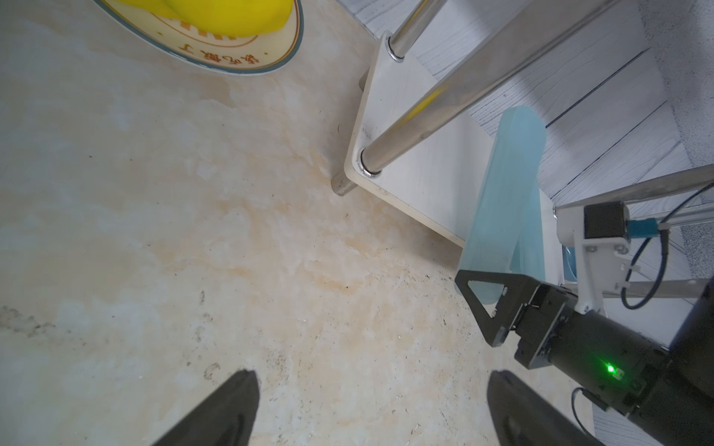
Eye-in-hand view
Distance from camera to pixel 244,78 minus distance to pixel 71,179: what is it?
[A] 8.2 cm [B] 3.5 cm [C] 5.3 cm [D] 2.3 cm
[A]
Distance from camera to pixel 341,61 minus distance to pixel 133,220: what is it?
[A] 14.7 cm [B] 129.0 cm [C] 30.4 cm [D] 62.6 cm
[A]
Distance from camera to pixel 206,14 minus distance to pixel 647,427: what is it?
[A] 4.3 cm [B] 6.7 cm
[A]
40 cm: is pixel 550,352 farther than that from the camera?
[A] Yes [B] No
[B]
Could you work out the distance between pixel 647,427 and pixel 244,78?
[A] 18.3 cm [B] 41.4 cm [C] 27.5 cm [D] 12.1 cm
[B]
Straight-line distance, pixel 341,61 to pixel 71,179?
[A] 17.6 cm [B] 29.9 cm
[B]
